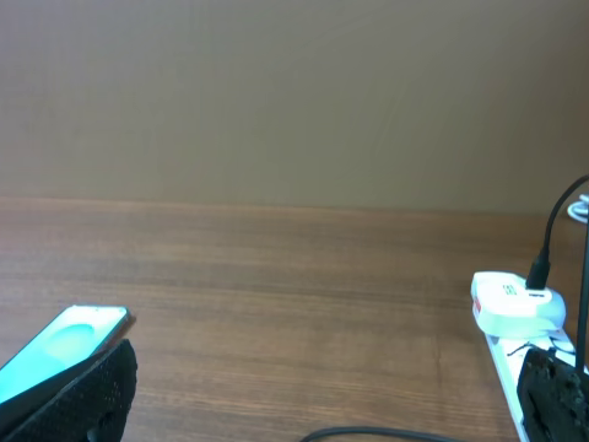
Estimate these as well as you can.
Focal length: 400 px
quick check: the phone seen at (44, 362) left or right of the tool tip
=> Left
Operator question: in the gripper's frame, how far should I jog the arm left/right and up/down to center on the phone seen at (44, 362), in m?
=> 0.24 metres to the left / 0.18 metres down
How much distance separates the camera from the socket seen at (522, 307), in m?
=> 0.32 metres
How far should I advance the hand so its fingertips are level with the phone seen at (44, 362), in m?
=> 0.18 metres
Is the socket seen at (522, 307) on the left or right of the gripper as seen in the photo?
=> Right
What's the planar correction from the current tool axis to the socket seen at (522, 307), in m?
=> 0.16 metres to the right / 0.13 metres down
